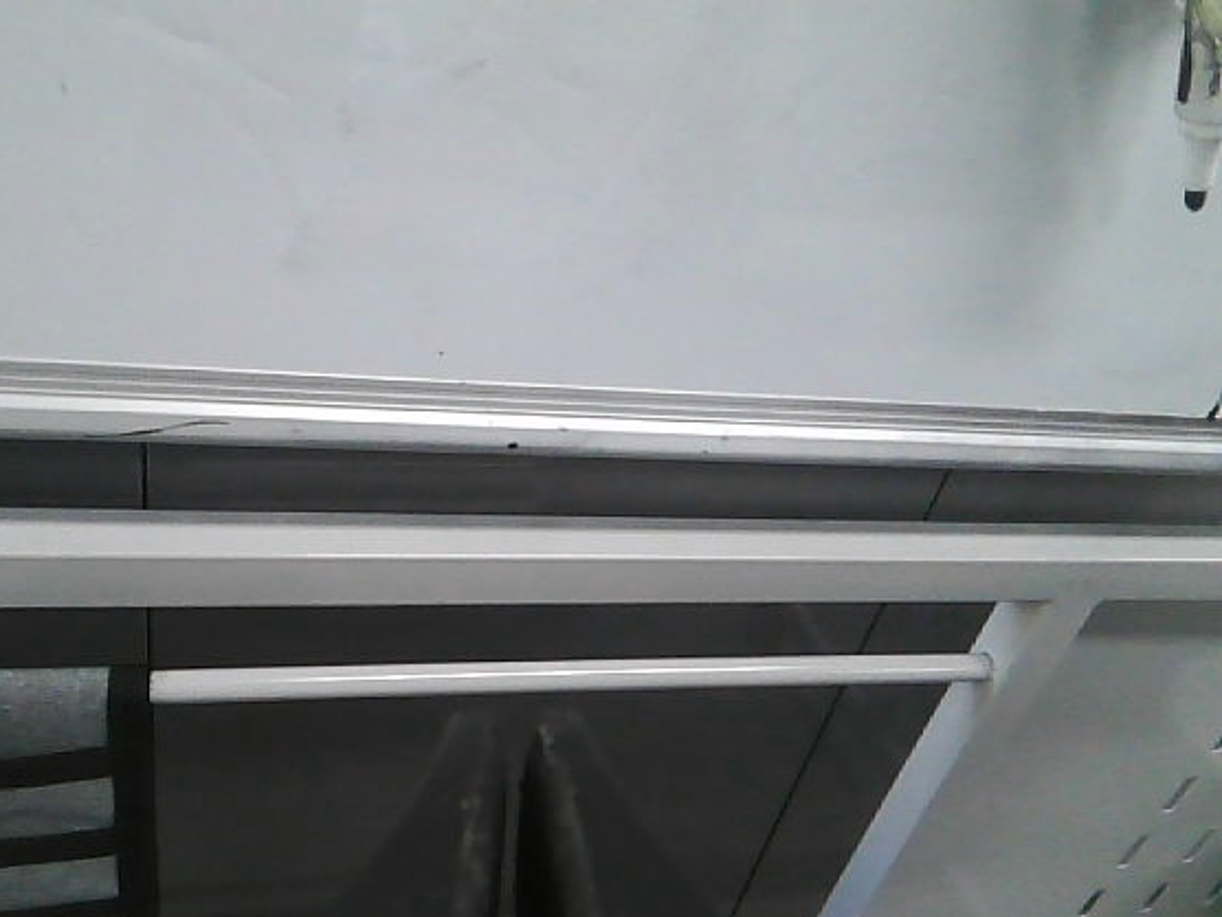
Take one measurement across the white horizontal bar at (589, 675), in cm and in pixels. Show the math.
True size ≈ 29.1 cm
Edges: (150, 688), (991, 665)
Size in pixels = √((991 − 150)² + (688 − 665)²) = 841 px
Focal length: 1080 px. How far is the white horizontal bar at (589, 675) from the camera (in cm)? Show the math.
Depth = focal length × true size / size in pixels = 1080 × 29.1 / 841 = 37.4 cm
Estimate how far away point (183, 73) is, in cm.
22.1
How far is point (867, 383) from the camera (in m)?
0.306
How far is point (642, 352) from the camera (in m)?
0.284
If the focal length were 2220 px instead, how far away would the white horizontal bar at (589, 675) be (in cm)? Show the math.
Depth = focal length × true size / size in pixels = 2220 × 29.1 / 841 = 76.8 cm
